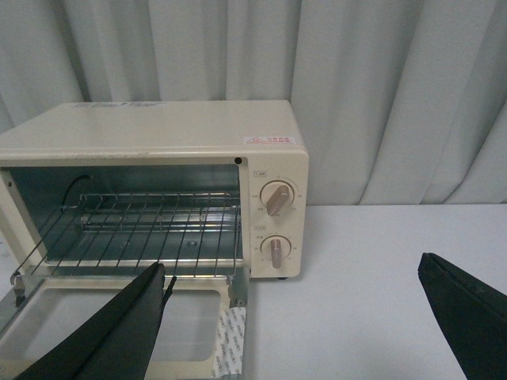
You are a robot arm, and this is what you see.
<question>depth of the knob at (275,198)</question>
<answer>0.333 m</answer>
<question>How wide do my fingers need to spread to hold the knob at (275,198)?</question>
<answer>0.034 m</answer>
